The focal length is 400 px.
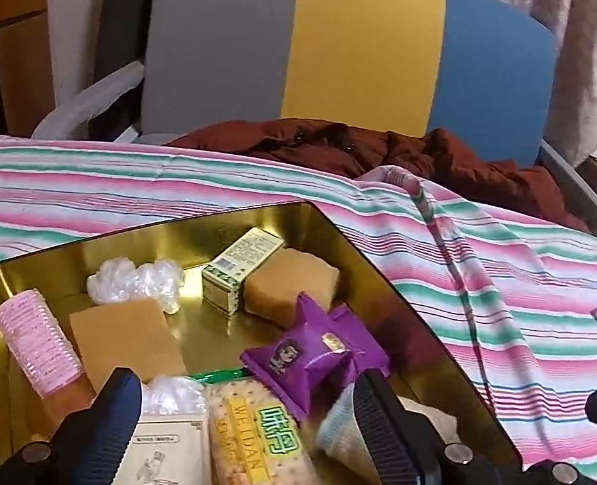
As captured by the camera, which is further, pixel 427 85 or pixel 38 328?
pixel 427 85

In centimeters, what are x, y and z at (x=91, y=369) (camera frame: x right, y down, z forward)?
(-12.3, 7.6, 20.5)

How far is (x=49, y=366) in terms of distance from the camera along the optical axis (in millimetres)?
189

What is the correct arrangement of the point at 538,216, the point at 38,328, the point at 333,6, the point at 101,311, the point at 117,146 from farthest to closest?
the point at 333,6, the point at 538,216, the point at 117,146, the point at 101,311, the point at 38,328

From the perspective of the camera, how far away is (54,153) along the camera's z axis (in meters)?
0.473

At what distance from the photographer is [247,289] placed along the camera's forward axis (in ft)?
0.937

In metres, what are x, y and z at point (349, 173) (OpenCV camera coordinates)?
(0.094, -0.125, 0.706)

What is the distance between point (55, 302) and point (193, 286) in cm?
11.7

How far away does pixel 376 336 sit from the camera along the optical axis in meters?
0.294

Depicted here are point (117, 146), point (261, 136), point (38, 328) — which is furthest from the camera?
point (261, 136)

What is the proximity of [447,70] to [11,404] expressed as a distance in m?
1.075

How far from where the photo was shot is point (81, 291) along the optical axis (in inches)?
11.15

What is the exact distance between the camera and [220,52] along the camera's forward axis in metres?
0.908

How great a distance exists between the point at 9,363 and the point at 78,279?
89mm

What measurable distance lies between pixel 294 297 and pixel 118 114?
3.297 feet

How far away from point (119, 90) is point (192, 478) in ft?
2.883

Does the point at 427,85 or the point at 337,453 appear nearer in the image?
the point at 337,453

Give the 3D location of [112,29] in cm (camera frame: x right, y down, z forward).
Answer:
(-51.4, -63.4, 93.5)

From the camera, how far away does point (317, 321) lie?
0.240 m

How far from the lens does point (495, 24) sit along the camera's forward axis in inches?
33.96

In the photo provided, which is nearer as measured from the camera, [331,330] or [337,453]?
[337,453]

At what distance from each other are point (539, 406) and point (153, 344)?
0.994 ft

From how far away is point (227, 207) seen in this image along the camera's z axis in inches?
16.31
